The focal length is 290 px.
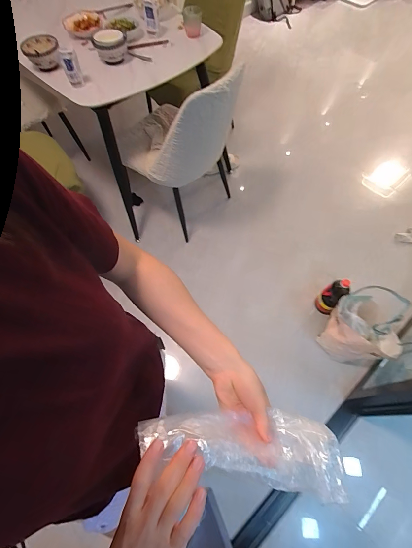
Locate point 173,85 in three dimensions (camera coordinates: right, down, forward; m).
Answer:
(-0.180, -1.036, 1.585)

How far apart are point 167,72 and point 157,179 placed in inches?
16.53

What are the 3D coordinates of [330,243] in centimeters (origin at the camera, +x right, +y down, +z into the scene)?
(75.4, -18.3, 174.2)

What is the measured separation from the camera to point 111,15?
1297 mm

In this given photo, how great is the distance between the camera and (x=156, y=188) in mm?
1954

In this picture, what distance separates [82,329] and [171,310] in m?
0.159

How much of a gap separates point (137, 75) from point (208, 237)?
0.899m

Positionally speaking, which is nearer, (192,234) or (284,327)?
(284,327)

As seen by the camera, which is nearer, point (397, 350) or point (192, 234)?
point (397, 350)

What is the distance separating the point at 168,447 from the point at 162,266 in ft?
0.775

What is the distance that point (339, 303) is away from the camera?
4.172 ft

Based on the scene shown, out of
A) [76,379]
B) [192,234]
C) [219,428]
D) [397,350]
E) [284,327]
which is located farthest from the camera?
[192,234]

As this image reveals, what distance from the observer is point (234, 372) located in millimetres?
391

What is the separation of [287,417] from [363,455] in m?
2.330

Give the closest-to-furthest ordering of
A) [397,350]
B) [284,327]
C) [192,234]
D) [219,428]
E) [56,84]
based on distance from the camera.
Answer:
1. [219,428]
2. [56,84]
3. [397,350]
4. [284,327]
5. [192,234]

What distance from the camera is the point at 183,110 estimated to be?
965mm

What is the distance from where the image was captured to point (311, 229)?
6.203 feet

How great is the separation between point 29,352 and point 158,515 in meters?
0.205

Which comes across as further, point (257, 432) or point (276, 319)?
point (276, 319)

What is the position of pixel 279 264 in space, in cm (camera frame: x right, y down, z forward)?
(43.6, -5.7, 170.7)

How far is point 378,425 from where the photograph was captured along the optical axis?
209.9 cm

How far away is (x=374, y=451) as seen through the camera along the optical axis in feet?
6.795

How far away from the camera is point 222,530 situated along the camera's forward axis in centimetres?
112.4
